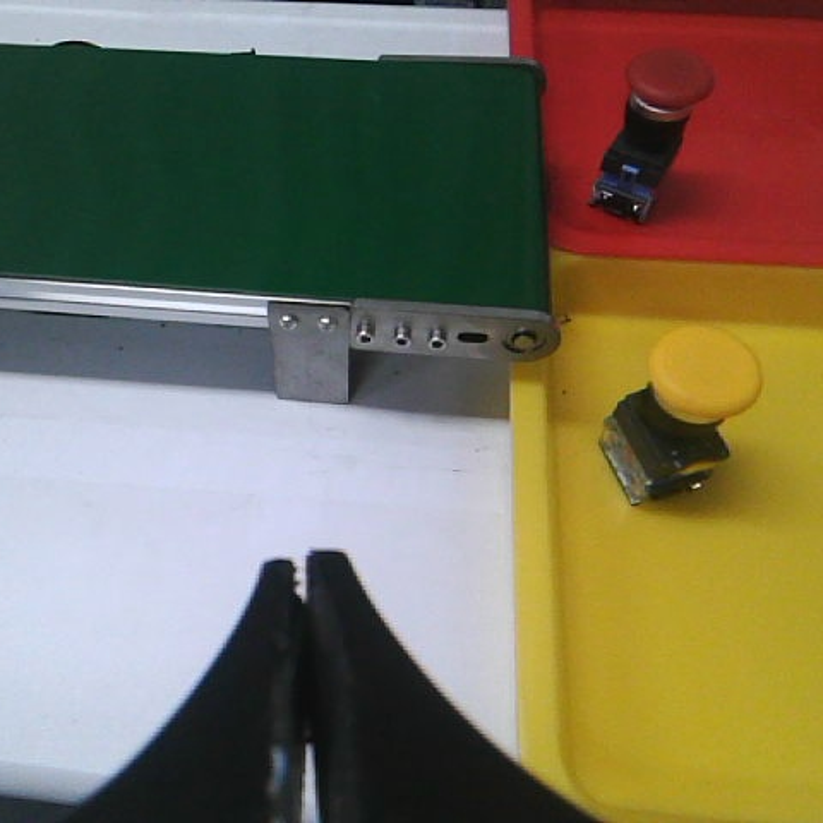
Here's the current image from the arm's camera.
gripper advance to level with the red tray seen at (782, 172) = 14.5 inches
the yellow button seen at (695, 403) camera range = 11.5 inches
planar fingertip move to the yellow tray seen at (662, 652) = right by 5.2 inches, down by 5.2 inches
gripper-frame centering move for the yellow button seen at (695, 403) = right by 5.2 inches, down by 1.4 inches
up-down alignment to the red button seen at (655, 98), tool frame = up by 2.4 inches
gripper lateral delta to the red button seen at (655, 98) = right by 6.1 inches
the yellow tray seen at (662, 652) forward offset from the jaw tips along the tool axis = 6.6 inches
